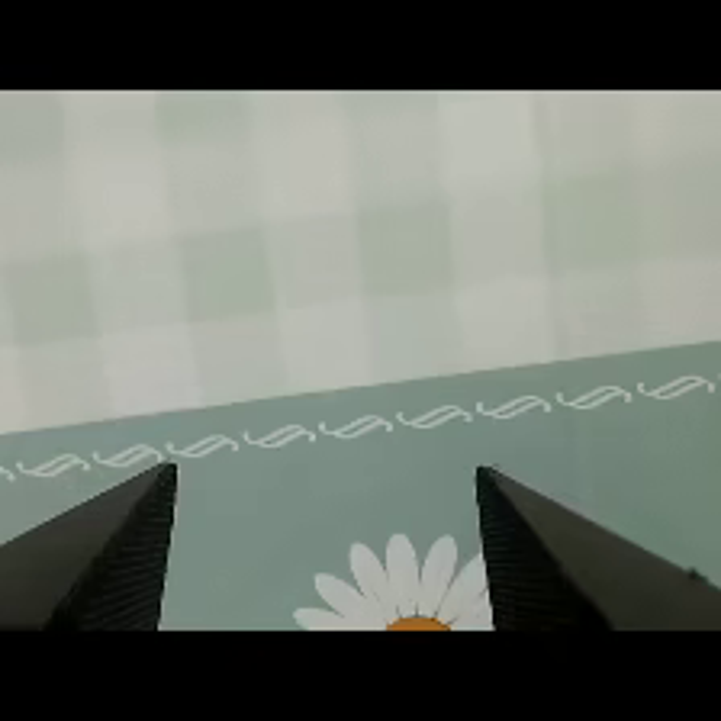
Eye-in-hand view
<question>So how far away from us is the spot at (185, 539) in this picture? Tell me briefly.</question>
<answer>Approximately 35.4 cm.</answer>
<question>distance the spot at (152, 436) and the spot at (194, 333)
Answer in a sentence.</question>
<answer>I'd say 5.1 cm.</answer>
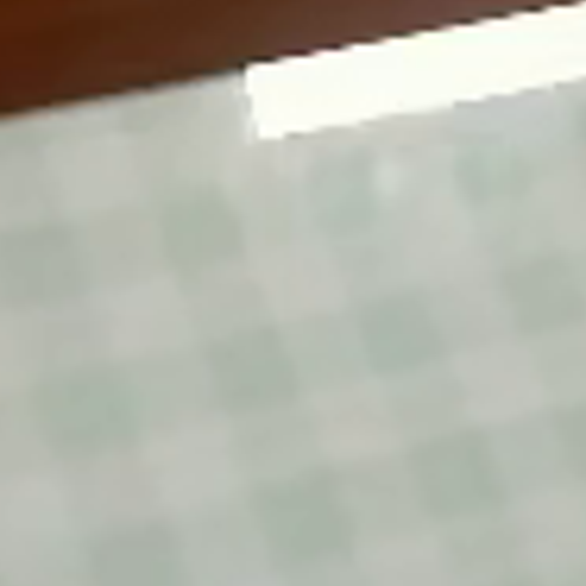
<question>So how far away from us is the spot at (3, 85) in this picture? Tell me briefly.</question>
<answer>Approximately 76.2 cm.</answer>
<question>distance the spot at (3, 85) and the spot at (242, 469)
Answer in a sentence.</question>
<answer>I'd say 22.7 cm.</answer>
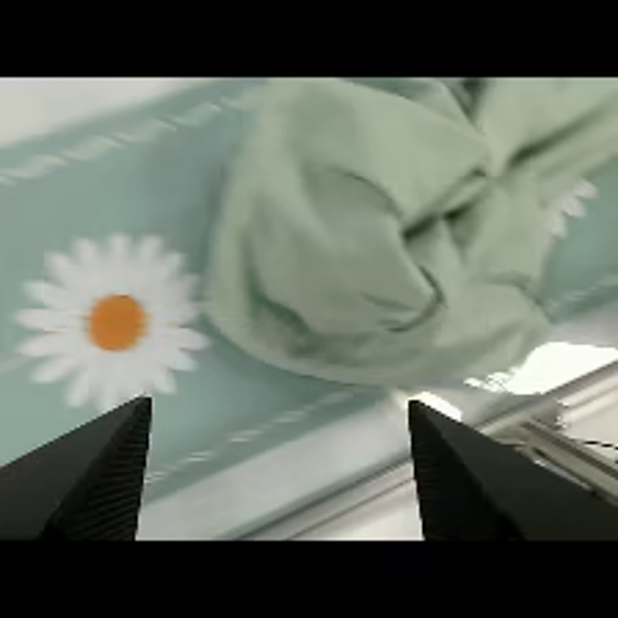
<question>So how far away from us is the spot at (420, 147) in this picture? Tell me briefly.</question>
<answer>Approximately 47.1 cm.</answer>
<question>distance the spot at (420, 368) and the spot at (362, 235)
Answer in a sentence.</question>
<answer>I'd say 11.1 cm.</answer>
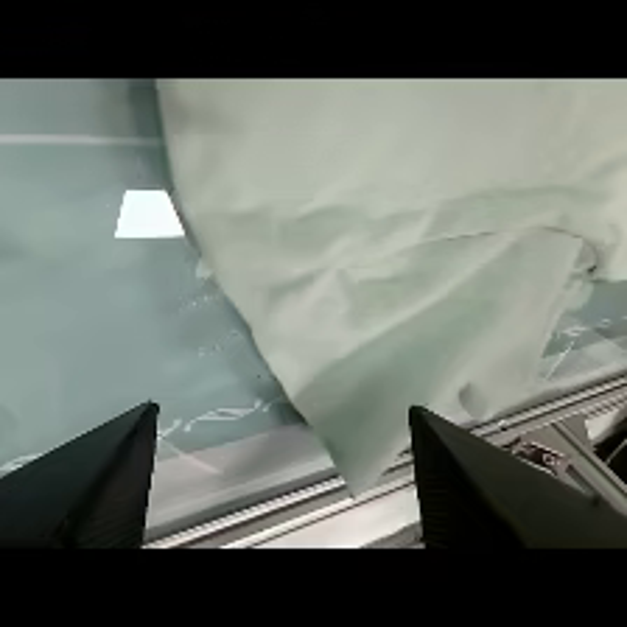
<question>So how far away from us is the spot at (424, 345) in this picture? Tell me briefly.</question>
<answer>Approximately 30.5 cm.</answer>
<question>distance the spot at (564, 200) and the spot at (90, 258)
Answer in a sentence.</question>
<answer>I'd say 20.9 cm.</answer>
